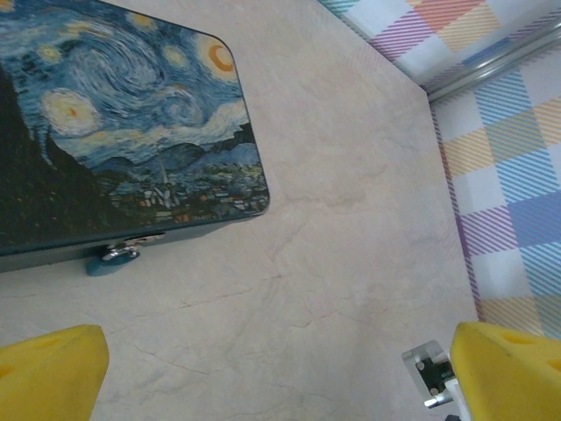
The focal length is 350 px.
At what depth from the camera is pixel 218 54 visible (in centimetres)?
23.3

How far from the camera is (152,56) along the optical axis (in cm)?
19.5

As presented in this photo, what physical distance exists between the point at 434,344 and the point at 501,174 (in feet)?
1.905

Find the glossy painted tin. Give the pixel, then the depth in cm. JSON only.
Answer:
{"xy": [124, 123], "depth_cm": 17.3}

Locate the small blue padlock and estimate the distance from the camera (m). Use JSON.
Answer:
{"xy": [112, 256], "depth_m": 0.190}

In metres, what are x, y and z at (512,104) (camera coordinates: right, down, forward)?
(0.485, -0.219, 0.696)

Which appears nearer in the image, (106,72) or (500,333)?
(500,333)

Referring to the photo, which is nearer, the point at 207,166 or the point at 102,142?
the point at 102,142

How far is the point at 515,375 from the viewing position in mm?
70

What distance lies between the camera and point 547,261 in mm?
613

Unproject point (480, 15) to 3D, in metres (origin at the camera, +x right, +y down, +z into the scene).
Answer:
(0.371, -0.355, 0.615)

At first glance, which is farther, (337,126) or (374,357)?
(337,126)

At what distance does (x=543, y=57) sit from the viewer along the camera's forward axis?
669mm

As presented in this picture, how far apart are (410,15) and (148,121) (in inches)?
23.38

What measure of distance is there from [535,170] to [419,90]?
10.77 inches

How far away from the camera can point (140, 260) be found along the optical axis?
0.773 ft

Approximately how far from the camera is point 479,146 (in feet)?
2.399

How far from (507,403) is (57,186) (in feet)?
0.550

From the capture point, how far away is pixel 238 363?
265mm
